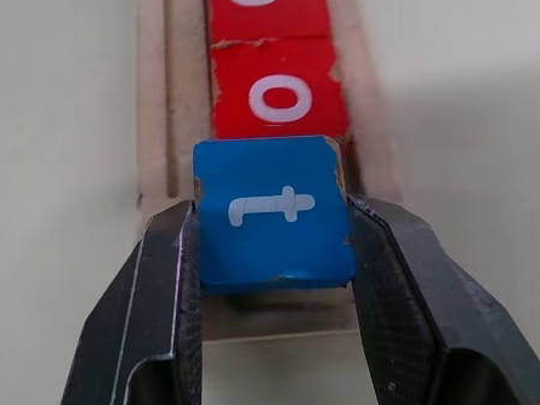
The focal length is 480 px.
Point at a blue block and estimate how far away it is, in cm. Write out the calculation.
Location: (270, 194)
Edge pixels: (270, 138), (279, 288)
Size in the image = √((279 − 270)² + (288 − 138)²) = 150 px
Physical size ≈ 3.2 cm
Depth = focal length × physical size ÷ size in the image = 480 × 3.2 ÷ 150 = 10.2 cm
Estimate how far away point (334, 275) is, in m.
0.086
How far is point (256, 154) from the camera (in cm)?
10.0
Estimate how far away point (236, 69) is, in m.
0.114
